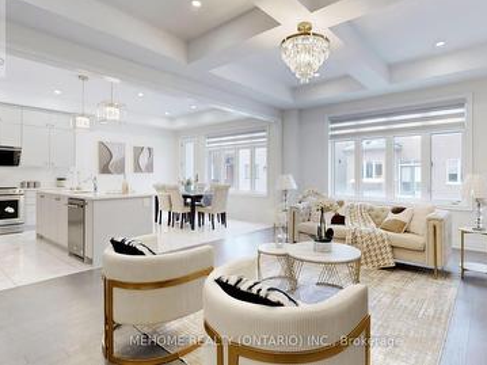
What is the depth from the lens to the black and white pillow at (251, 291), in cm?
133.3
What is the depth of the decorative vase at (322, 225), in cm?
319.5
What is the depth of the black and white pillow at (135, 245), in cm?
211.1
